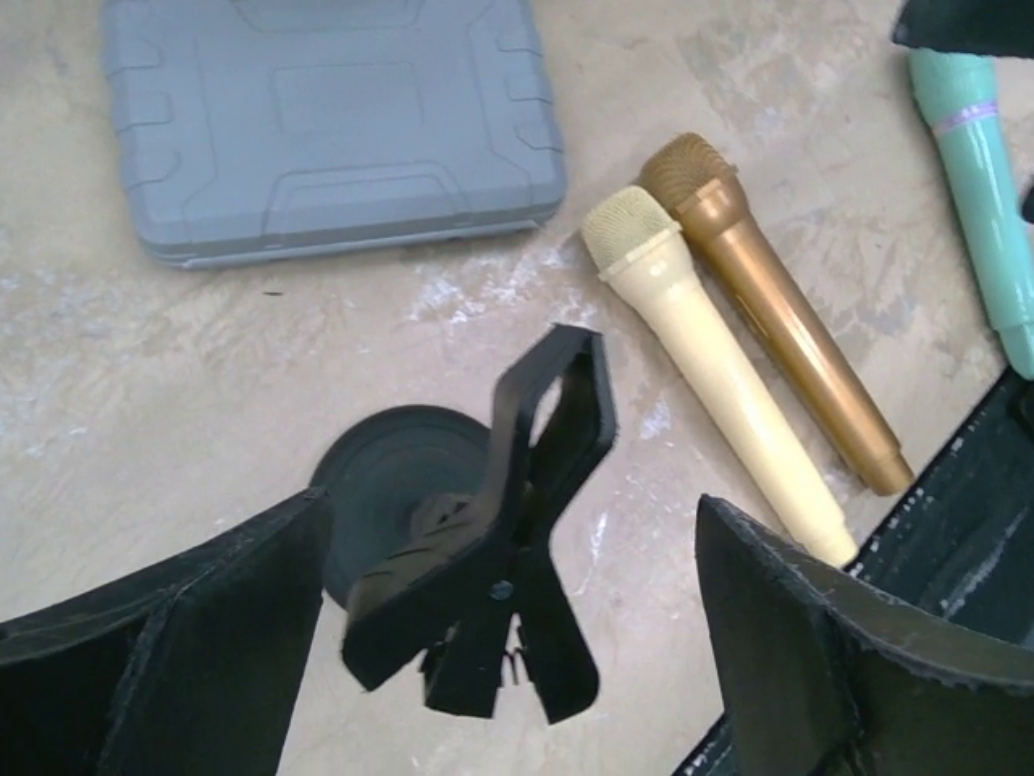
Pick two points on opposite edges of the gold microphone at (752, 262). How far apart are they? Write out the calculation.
True size ≈ 23.4 cm
Endpoints: (665, 145), (912, 479)
Size in the image = √((912 − 665)² + (479 − 145)²) = 415 px
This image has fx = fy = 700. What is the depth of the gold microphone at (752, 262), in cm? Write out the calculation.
Distance = focal length × true size / size in the image = 700 × 23.4 / 415 = 39.5 cm
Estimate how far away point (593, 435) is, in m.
0.125
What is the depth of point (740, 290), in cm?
37.9
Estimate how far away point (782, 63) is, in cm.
44.0
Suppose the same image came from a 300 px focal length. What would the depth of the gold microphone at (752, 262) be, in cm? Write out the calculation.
Distance = focal length × true size / size in the image = 300 × 23.4 / 415 = 16.9 cm
